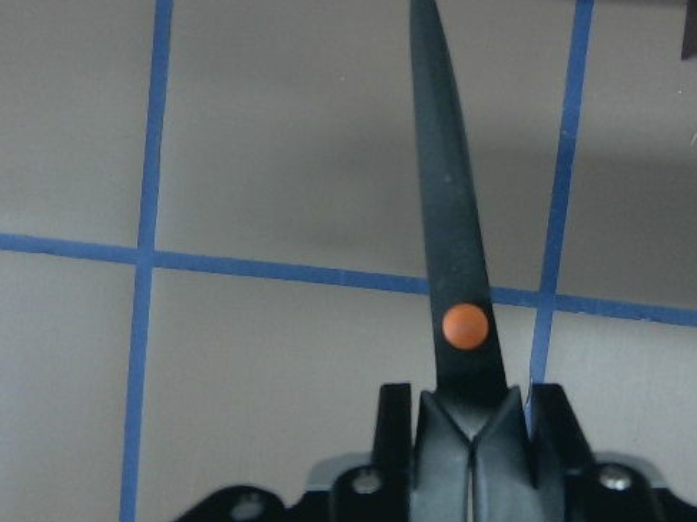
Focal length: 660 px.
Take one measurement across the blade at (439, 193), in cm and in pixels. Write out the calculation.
Actual span ≈ 10.9 cm
Edge pixels: (410, 14), (476, 419)
Span in pixels = √((476 − 410)² + (419 − 14)²) = 410 px
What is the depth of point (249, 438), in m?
0.405
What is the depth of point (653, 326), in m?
0.396
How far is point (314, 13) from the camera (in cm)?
38.0
